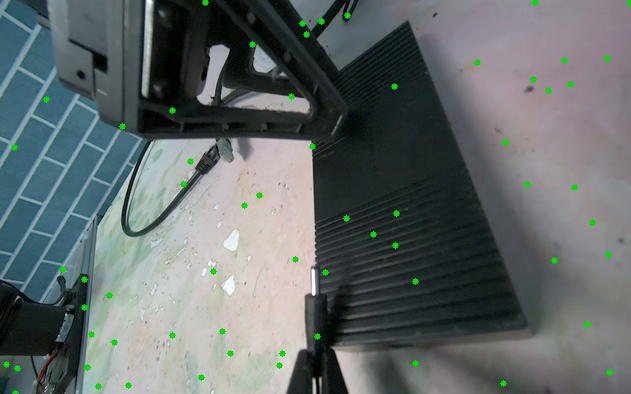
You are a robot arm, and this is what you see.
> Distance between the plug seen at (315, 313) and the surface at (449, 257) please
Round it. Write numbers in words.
five centimetres
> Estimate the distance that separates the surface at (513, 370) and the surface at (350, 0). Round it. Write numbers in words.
twenty-five centimetres
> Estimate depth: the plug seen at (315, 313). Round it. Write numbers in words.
nine centimetres
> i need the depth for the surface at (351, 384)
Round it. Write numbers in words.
ten centimetres
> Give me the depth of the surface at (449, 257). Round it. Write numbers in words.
eight centimetres
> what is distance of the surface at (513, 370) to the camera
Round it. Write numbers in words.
eight centimetres
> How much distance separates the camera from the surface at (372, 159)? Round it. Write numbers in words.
twelve centimetres
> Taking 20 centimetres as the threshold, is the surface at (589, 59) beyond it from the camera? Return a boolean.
false
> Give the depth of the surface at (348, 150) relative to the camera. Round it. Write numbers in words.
thirteen centimetres
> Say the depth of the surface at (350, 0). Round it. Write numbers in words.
twenty-two centimetres
